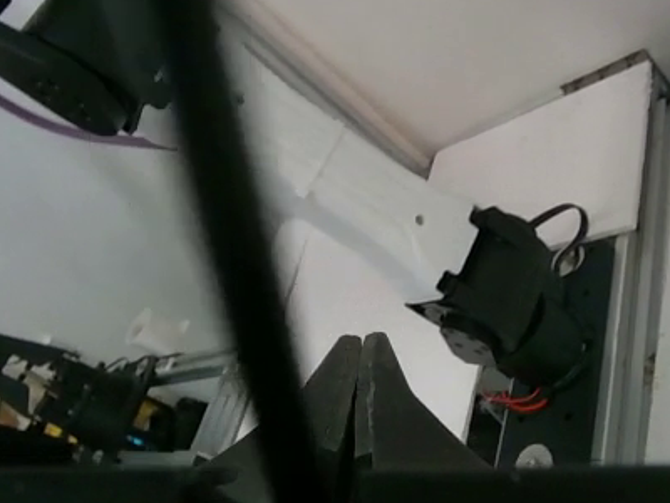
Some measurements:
What distance separates point (360, 47) from the camera (inches)? Format: JSON
Answer:
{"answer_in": 27.9}
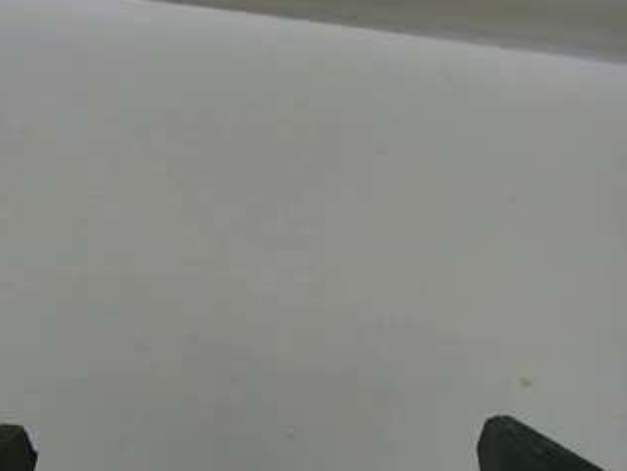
What distance separates point (58, 322) from the camera (inches)? Format: JSON
Answer:
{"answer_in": 17.1}
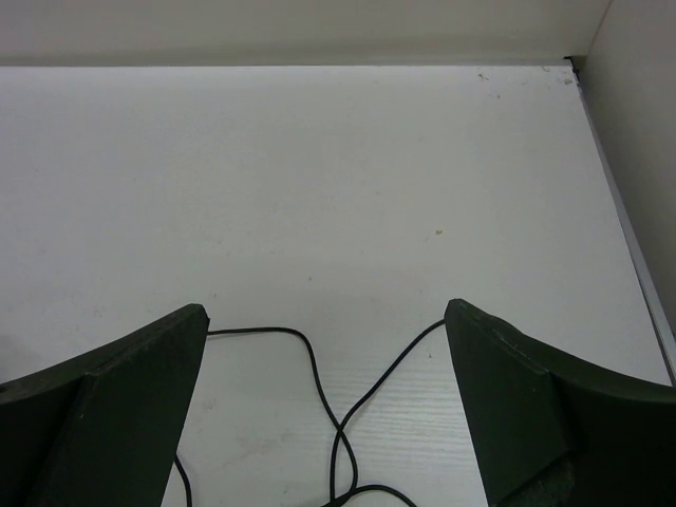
What distance separates point (359, 62) from the camera (inches)? Format: JSON
Answer:
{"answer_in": 22.5}
